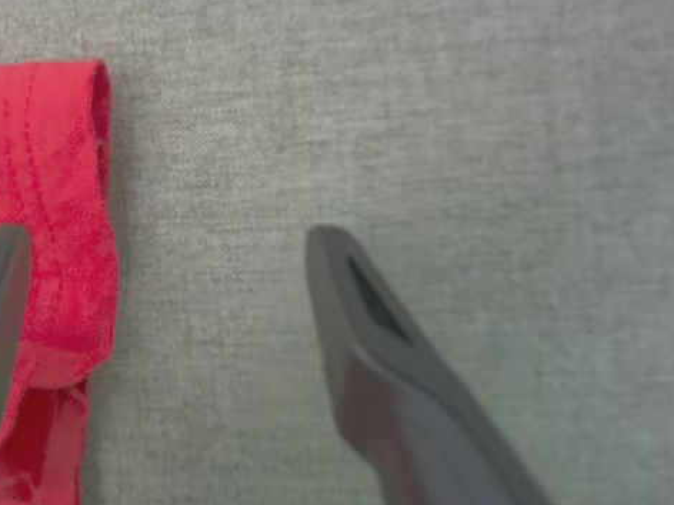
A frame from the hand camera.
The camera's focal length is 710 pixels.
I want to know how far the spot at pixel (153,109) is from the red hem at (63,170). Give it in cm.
~2.6 cm
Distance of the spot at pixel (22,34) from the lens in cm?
~13.9 cm
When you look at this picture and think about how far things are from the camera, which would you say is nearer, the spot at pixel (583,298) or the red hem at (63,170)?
the red hem at (63,170)
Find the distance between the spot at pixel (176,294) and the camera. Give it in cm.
~14.0 cm
